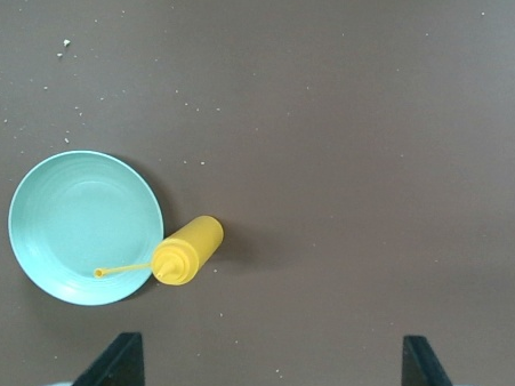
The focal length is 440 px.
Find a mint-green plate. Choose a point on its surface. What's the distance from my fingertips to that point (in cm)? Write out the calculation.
Where the fingertips would meet: pixel (277, 345), depth ≈ 16.4 cm
Mint-green plate: pixel (83, 211), depth ≈ 57.1 cm
Forward = object depth - fingertip depth = 57.1 - 16.4 = 40.7 cm
Right of the fingertips ≈ -27.8 cm
Down from the fingertips ≈ -2.4 cm
Total distance = √(forward² + right² + down²) = √(40.7² + (-27.8)² + (-2.4)²) = 49.3 cm
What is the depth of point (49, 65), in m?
0.558
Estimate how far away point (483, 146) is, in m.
0.559
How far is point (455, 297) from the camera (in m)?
0.579
